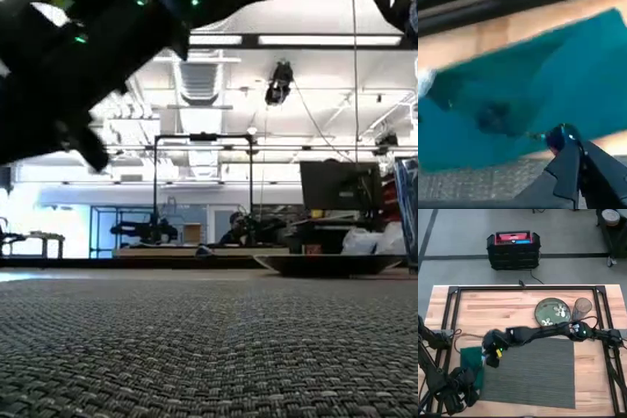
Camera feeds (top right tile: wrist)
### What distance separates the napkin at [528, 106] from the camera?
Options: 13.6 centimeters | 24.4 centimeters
24.4 centimeters

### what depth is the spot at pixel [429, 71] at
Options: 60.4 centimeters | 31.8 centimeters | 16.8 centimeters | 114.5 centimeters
31.8 centimeters

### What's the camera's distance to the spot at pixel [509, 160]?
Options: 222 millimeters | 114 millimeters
222 millimeters

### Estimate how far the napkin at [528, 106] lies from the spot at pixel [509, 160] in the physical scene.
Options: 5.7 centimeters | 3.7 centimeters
5.7 centimeters

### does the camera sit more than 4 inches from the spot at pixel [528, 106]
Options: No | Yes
Yes

